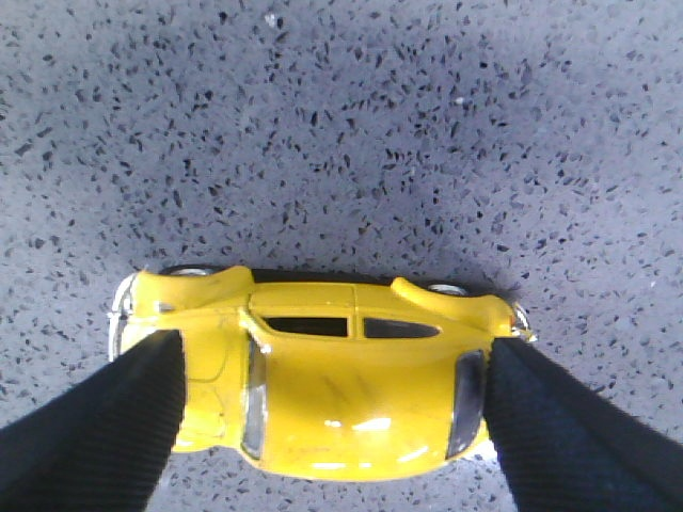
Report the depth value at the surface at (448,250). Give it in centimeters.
15.0 cm
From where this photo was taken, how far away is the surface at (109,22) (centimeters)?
13.5 cm
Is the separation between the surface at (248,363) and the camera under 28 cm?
yes
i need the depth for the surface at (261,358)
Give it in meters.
0.120 m
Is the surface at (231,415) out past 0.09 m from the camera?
yes
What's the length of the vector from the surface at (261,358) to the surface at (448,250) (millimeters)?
62 mm
